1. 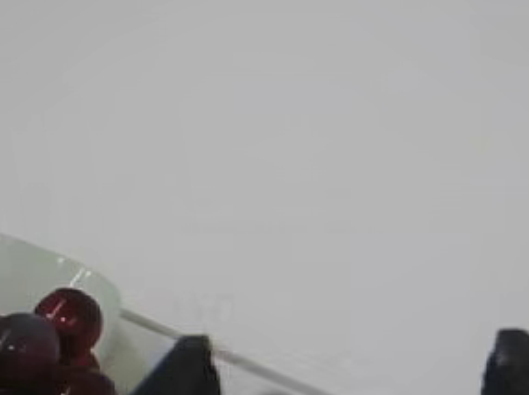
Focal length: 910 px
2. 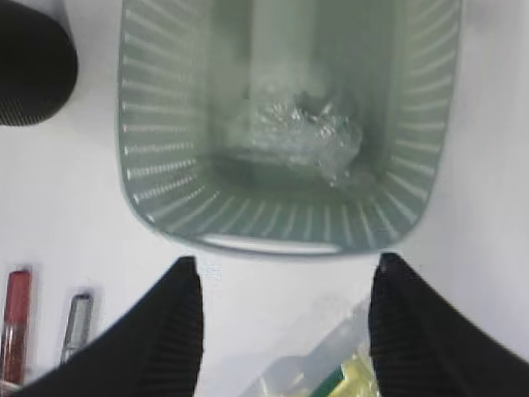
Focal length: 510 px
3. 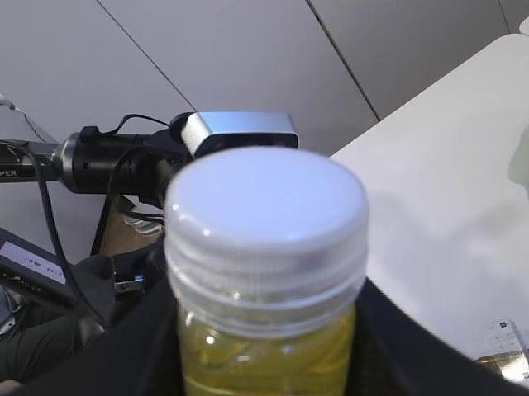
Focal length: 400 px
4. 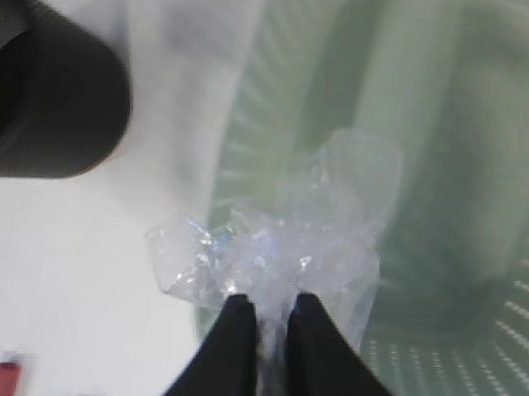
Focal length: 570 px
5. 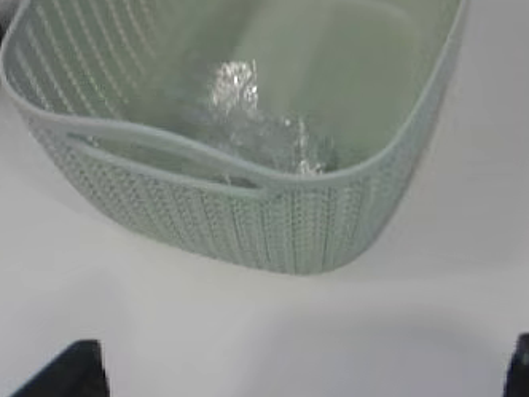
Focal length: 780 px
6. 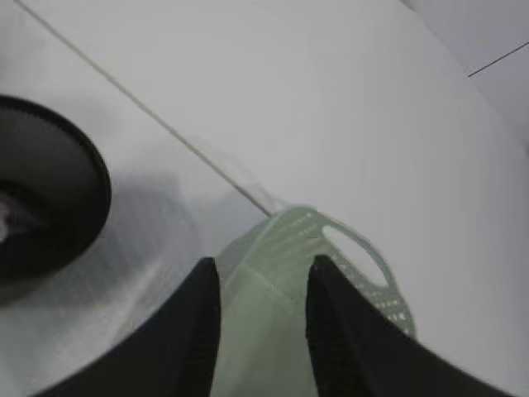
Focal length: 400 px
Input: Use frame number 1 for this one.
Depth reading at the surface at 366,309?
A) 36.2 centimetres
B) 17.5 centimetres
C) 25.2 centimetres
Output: A) 36.2 centimetres
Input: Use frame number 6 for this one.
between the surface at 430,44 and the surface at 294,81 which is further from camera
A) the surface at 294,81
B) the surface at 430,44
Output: B) the surface at 430,44
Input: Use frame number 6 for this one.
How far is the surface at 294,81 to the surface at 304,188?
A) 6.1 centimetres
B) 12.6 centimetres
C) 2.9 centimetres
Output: B) 12.6 centimetres
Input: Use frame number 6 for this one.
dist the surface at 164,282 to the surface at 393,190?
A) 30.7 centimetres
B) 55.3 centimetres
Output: A) 30.7 centimetres
